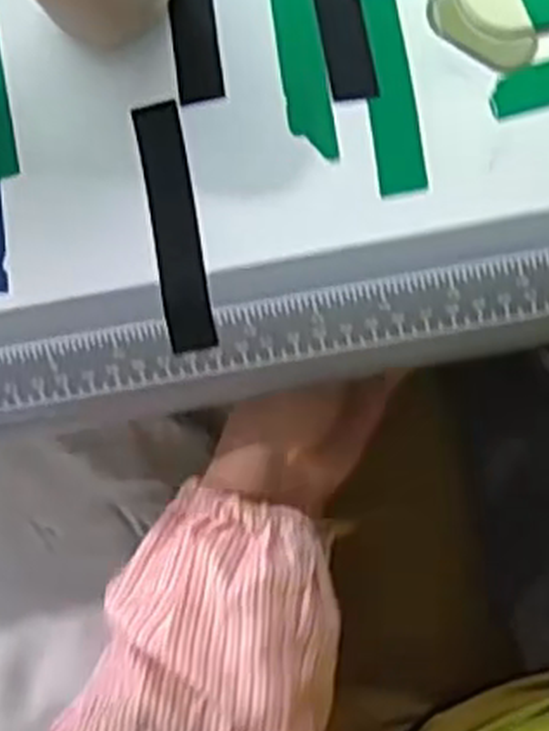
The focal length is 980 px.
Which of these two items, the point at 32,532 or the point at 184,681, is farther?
the point at 32,532

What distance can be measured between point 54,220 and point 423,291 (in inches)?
5.51

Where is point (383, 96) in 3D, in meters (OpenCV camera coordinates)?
(0.040, -0.098, 0.360)

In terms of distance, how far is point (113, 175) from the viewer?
0.374m

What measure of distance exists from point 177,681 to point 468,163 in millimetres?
227

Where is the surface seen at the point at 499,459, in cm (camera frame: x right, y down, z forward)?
(23.9, 10.0, 101.4)

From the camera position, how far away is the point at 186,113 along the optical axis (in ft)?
1.220

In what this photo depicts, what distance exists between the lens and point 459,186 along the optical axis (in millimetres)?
351

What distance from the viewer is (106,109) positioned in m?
0.375

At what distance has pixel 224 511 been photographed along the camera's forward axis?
0.411 meters

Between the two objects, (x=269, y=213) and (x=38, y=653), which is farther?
(x=38, y=653)

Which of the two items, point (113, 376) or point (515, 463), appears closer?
point (113, 376)

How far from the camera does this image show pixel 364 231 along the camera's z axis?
1.163 ft

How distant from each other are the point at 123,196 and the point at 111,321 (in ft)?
0.152

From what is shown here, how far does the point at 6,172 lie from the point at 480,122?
0.178m

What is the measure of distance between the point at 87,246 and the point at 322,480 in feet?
0.494

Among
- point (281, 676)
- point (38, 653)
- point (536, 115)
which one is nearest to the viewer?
point (536, 115)

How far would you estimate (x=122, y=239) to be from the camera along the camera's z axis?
370 mm

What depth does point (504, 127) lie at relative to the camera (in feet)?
1.147

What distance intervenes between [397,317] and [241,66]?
0.360 feet

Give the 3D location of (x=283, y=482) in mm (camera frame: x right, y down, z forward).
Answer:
(4, 51, 427)

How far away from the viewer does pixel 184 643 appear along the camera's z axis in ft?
1.267

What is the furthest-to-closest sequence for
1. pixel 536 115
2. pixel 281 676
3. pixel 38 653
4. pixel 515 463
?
pixel 515 463
pixel 38 653
pixel 281 676
pixel 536 115
